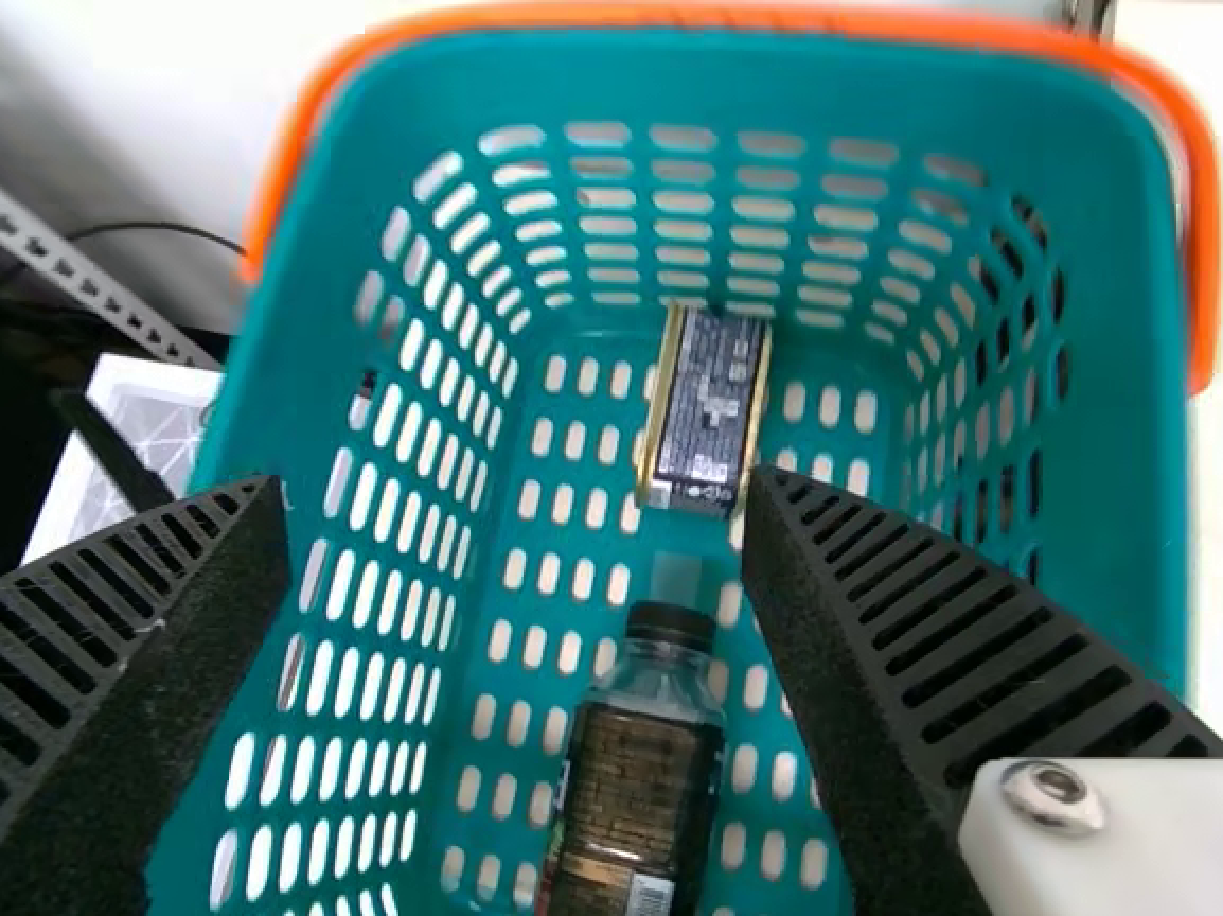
Guess how far the basket is from the lens. Report lengths in metres. A rough figure will do. Answer in a sentence.
Measured from the camera, the basket is 0.35 m away.
Before I do anything, I need to know how wide the can is. Report lengths in metres. A rough figure will do. Answer in a sentence.
In reality, the can is 0.05 m wide.
Tell me how long the can is, end to end. Report lengths in metres. A rough figure will do. Answer in a sentence.
The longest visible dimension of the can is 0.10 m.
For this image, determine the depth of the coffee bottle. Report lengths in metres. A rough figure will do. Answer in a sentence.
In camera coordinates, the coffee bottle has a depth of 0.33 m.
Measure the straight-line distance from the coffee bottle @ [632, 817] to the basket @ [365, 847]. Report lengths in metres. A rough figure will do. Tell me briefly.
Straight-line distance, the coffee bottle to the basket: 0.12 m.
